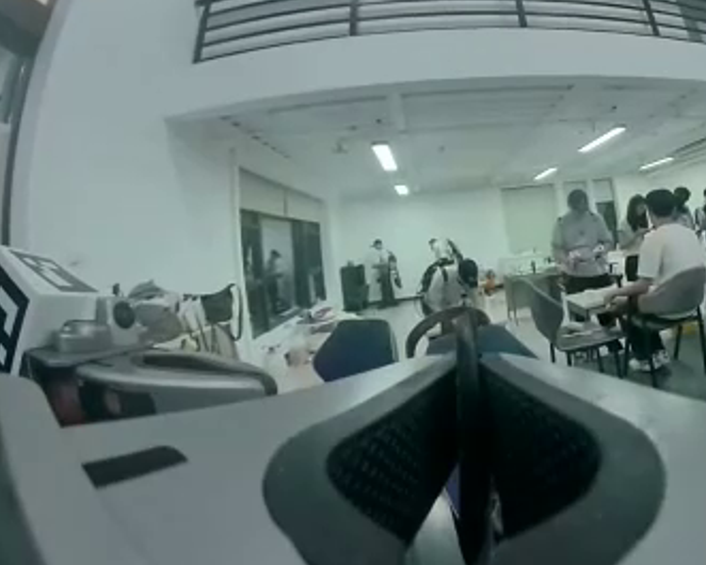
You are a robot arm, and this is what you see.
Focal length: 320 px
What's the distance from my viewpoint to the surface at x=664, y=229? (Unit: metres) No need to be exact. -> 1.40
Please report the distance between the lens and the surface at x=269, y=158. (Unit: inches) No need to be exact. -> 198
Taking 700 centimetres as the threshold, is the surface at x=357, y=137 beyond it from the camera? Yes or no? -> no
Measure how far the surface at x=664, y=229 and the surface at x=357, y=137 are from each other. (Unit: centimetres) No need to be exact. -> 390
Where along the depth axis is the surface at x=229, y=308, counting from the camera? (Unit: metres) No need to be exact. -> 2.71
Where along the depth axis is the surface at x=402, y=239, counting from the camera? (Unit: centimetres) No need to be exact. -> 636
